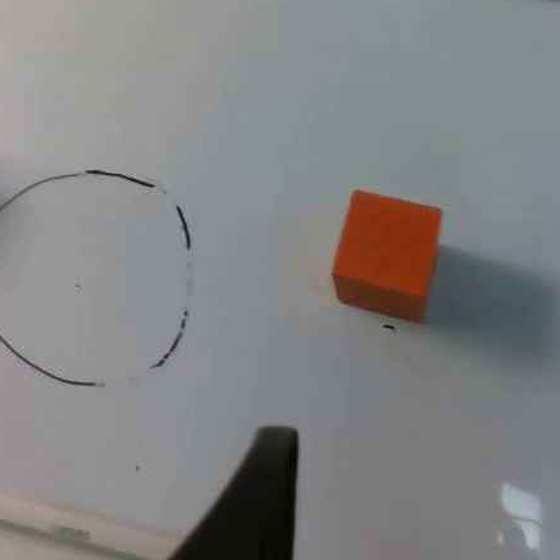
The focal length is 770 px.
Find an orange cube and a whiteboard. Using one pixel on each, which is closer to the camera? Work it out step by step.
Orange cube: pixel (387, 243), depth ≈ 39.3 cm
Whiteboard: pixel (260, 93), depth ≈ 49.8 cm
Comparison: 39.3 < 49.8
Answer: orange cube
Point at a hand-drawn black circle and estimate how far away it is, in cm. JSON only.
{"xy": [175, 213], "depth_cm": 47.3}
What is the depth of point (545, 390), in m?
0.41
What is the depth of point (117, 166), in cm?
48.9
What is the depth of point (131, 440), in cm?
43.3
